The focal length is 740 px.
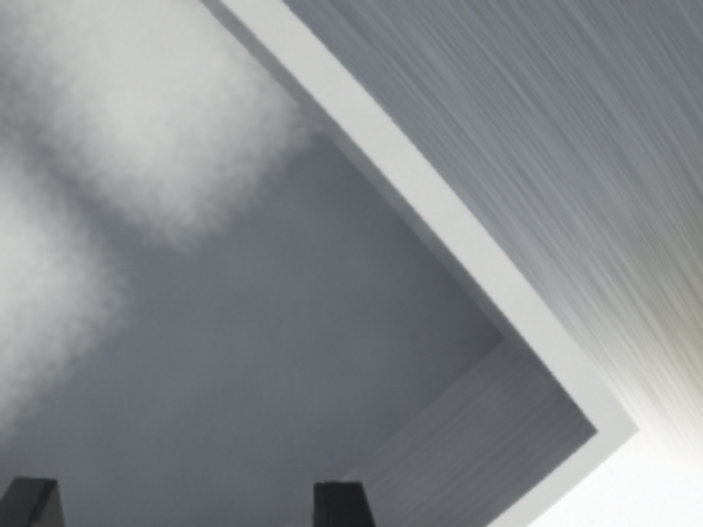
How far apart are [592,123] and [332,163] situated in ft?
0.222

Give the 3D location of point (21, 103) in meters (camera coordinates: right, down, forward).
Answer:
(-0.076, -0.038, 0.158)

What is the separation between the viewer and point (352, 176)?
172 mm

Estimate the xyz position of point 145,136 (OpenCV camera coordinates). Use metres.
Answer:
(-0.047, -0.030, 0.164)

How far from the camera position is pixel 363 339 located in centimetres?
18.2

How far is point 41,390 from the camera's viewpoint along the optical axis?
0.568ft

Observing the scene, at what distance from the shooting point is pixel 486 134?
178mm

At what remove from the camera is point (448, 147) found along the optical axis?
177 millimetres

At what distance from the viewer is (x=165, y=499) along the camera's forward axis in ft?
0.604

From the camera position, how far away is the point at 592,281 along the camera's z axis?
0.623 feet

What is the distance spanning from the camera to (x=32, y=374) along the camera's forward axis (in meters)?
0.172
